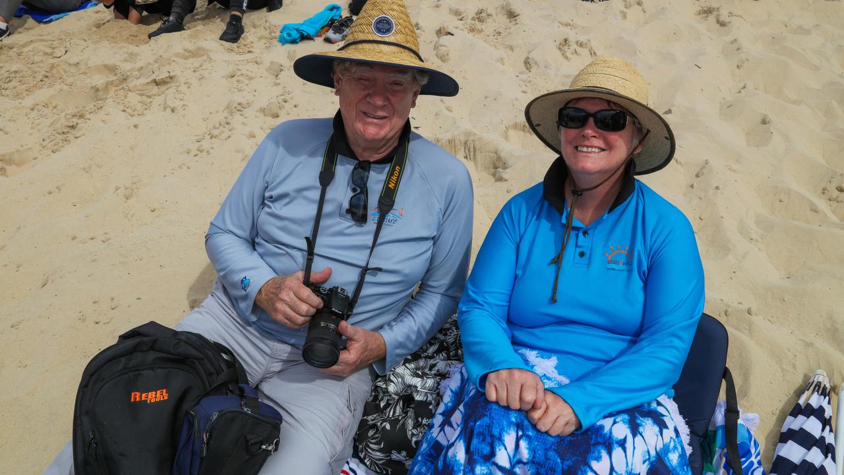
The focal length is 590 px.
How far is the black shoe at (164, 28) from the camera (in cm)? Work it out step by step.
Edge pixels: (147, 35), (184, 26)
Physical size across the line of sight ≈ 35.8 cm
Size in the image = √((184 − 147)² + (35 − 26)²) = 38 px
Depth = focal length × physical size / size in the image = 590 × 35.8 / 38 = 555.8 cm
